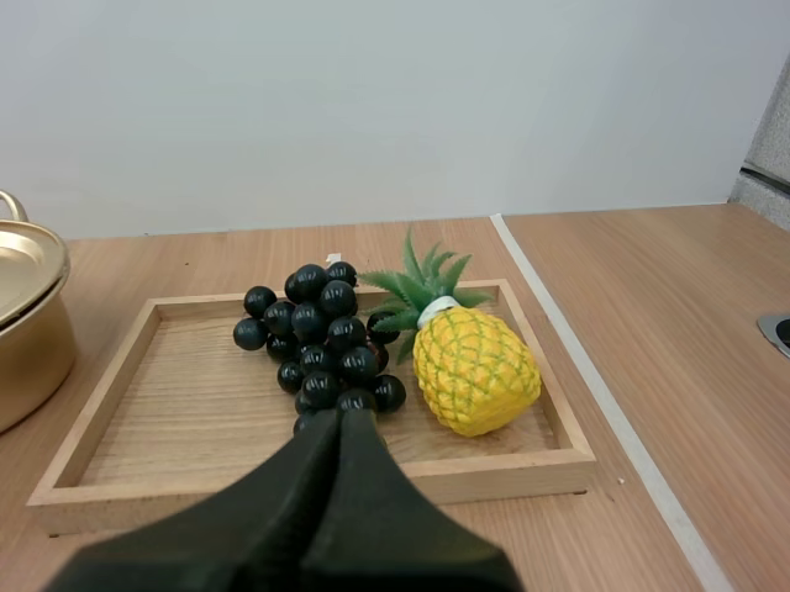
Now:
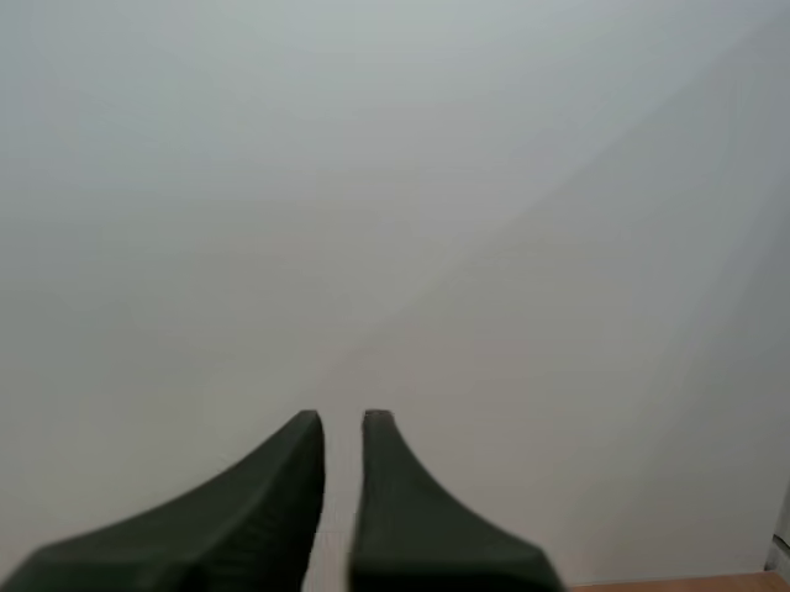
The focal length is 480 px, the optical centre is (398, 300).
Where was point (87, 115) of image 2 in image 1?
out of view
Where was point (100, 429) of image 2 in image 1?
out of view
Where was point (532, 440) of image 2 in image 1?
out of view
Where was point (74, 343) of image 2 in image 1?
out of view
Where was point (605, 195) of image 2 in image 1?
out of view
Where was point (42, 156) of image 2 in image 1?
out of view
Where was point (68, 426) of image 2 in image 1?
out of view
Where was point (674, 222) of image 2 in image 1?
out of view
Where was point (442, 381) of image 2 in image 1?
out of view
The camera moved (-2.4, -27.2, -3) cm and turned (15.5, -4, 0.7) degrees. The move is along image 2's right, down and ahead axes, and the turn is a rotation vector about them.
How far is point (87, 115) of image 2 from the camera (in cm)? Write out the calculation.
In image 1: out of view, so can't triangulate
Estimated depth ≈ 33.7 cm
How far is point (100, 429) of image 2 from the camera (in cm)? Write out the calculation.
In image 1: out of view, so can't triangulate
Estimated depth ≈ 42.8 cm
